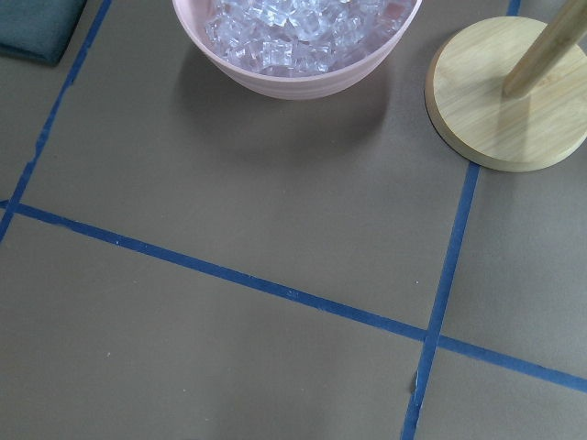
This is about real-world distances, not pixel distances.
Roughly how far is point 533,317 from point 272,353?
0.217 meters

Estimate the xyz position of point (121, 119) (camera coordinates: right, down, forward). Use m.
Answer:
(-0.169, -0.096, 0.413)

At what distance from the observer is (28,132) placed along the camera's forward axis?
416 mm

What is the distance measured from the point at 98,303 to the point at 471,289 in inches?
12.72

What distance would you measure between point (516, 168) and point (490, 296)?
115 millimetres

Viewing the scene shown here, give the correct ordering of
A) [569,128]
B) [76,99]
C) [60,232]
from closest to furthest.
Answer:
[569,128] < [60,232] < [76,99]

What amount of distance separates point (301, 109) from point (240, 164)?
3.06 inches

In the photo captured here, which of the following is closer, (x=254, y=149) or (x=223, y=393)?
(x=223, y=393)

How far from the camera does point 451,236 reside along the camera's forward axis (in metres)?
0.367

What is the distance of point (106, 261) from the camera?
0.383 metres

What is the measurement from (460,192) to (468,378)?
156mm

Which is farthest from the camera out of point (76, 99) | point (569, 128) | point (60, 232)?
point (76, 99)

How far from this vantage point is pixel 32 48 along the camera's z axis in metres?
0.421

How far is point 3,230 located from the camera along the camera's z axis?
39.6cm

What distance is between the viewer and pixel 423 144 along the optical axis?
1.267 feet

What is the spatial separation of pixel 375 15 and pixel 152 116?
0.224m

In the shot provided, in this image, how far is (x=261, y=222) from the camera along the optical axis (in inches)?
14.99

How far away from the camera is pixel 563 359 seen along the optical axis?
1.114 feet

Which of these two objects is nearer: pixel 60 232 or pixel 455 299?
pixel 455 299

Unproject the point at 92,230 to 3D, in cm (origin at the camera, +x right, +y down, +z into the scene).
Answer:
(-18.6, 1.1, 39.0)

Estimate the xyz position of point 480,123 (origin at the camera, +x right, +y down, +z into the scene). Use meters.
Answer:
(0.163, -0.084, 0.374)

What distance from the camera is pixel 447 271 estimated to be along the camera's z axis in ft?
1.183

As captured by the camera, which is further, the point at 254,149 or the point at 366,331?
the point at 254,149
